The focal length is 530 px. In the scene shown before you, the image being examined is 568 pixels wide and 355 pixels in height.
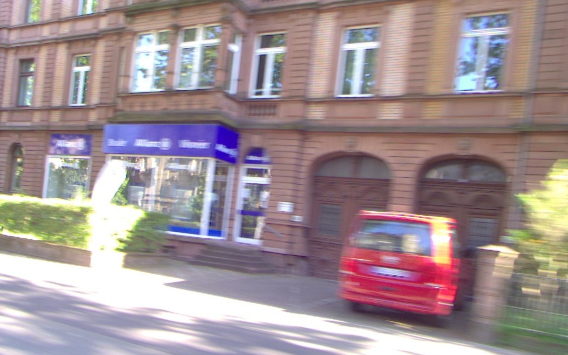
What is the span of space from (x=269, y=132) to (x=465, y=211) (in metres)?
6.53

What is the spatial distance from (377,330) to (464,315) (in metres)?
4.03

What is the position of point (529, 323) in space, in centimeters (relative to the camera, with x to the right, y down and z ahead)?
(392, 227, 870)

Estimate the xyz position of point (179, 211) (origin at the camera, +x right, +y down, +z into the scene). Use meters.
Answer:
(-3.55, 1.10, 17.86)

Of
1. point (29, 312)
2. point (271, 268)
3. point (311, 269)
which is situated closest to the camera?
point (29, 312)

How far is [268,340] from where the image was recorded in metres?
6.85

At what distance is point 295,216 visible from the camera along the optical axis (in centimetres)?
1733

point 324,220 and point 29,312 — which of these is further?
point 324,220

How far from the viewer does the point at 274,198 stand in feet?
57.4

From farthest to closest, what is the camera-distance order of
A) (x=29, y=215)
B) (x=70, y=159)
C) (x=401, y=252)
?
(x=70, y=159) → (x=29, y=215) → (x=401, y=252)

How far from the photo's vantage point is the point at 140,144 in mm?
18430

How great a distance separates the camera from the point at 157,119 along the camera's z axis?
18.2 m

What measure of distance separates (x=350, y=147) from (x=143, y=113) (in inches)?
292

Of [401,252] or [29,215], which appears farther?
[29,215]

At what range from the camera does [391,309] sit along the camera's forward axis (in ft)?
31.5

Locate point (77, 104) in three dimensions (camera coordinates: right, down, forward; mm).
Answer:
(-8868, -3030, 22708)

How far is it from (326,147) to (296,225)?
254cm

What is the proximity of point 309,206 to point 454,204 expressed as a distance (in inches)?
178

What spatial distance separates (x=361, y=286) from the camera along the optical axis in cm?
981

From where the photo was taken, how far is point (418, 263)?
31.0 ft

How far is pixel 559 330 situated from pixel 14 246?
513 inches

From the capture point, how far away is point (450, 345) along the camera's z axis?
8.17m

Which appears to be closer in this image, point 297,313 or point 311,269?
point 297,313
